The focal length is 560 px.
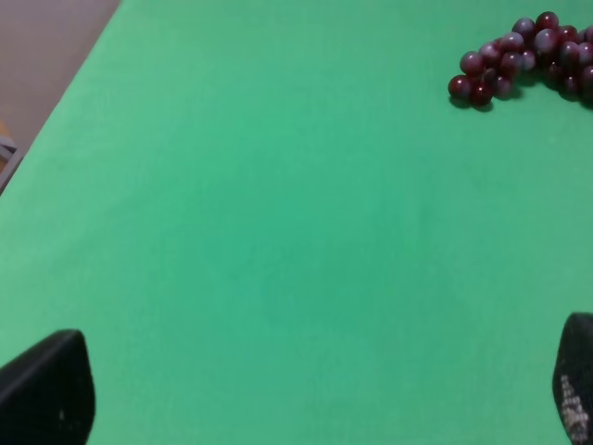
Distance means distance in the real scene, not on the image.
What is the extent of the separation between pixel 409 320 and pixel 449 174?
12.4cm

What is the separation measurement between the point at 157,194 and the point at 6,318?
0.12m

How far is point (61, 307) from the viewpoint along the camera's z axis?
0.35 m

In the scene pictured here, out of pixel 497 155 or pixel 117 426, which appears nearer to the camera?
pixel 117 426

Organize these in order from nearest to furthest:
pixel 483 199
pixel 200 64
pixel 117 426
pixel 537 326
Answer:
pixel 117 426
pixel 537 326
pixel 483 199
pixel 200 64

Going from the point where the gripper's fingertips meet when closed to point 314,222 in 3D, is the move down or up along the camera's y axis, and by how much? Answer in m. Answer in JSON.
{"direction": "up", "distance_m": 0.033}

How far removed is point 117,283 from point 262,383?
115 mm

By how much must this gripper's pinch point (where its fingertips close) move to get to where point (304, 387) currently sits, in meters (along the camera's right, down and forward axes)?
(-0.002, 0.066, 0.212)

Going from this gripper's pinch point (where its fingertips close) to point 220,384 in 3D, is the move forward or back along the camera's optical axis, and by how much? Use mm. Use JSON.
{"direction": "forward", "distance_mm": 210}

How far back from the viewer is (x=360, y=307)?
0.36 metres

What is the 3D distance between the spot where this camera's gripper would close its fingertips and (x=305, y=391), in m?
0.22

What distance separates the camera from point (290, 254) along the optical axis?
0.38 meters

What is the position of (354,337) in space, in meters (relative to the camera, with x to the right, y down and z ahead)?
(0.033, 0.070, 0.353)

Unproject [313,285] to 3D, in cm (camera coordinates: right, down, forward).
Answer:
(0.8, 3.9, 37.0)

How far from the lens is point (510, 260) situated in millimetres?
388

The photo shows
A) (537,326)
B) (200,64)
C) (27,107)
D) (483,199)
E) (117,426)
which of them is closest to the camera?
(117,426)

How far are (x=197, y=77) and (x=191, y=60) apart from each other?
0.02 m

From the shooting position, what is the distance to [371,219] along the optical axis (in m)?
0.40

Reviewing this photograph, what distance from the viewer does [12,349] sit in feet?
1.11

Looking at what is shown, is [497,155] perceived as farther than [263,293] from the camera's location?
Yes

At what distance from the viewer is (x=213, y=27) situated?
0.49 m

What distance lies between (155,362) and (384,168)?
213 mm

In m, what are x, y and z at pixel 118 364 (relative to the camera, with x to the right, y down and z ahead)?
(-0.033, 0.025, 0.102)

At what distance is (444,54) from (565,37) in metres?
0.10

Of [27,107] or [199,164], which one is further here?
[27,107]

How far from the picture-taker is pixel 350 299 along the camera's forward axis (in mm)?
366

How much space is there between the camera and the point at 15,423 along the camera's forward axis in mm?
84
